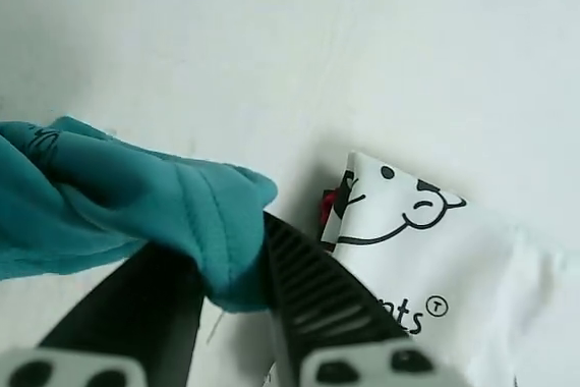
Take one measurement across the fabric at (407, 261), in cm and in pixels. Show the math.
True size: about 14.0 cm
Endpoints: (328, 219), (530, 327)
Apparent size = sqrt((530 - 328)^2 + (327 - 219)^2) = 229 px
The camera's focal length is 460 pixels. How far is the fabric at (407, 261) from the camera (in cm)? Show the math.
Distance = focal length * true size / apparent size = 460 * 14.0 / 229 = 28.1 cm
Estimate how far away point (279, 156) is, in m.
0.306
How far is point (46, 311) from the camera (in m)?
0.261
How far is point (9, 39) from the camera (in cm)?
26.6
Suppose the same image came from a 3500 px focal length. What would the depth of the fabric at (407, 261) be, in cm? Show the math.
Distance = focal length * true size / apparent size = 3500 * 14.0 / 229 = 214.0 cm
